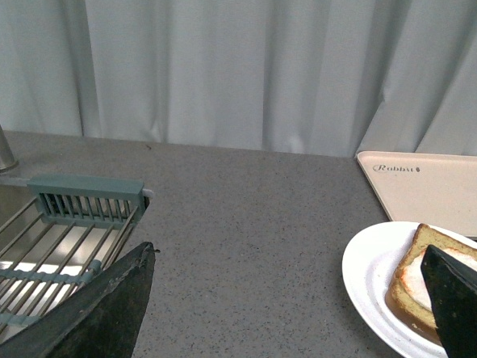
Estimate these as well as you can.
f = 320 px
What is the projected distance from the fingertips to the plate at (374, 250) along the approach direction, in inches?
9.9 inches
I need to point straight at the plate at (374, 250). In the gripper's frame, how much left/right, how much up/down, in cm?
right by 14.8 centimetres / down by 20.6 centimetres
